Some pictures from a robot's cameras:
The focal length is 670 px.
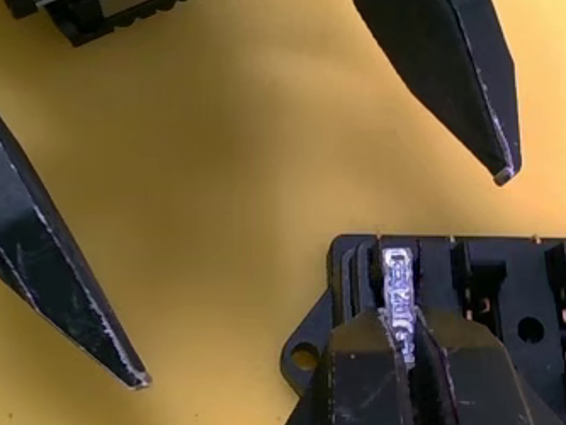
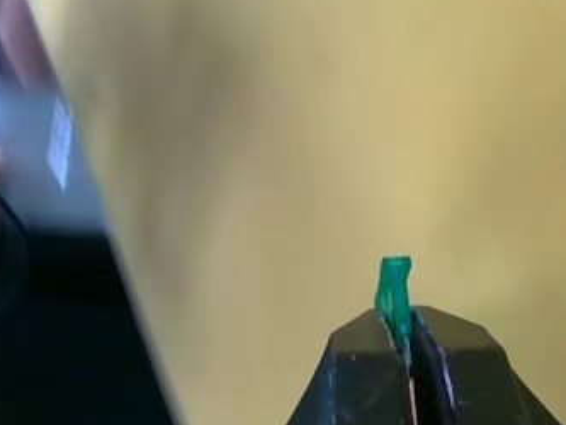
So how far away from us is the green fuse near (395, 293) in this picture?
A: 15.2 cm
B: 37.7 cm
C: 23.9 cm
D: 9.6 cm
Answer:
D
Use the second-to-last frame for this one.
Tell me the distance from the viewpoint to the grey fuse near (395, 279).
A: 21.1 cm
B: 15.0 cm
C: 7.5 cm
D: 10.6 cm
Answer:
D
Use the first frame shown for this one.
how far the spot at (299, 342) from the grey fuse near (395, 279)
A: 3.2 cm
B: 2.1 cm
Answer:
A
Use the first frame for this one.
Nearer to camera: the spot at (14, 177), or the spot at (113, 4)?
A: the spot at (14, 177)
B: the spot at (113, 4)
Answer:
A
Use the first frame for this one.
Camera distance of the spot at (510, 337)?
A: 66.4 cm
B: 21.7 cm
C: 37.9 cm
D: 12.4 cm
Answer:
D
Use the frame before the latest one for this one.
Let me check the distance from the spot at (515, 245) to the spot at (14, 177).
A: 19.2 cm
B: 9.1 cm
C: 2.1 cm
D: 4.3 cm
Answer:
B
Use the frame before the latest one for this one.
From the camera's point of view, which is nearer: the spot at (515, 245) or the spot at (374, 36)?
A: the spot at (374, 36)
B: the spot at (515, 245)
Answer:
B
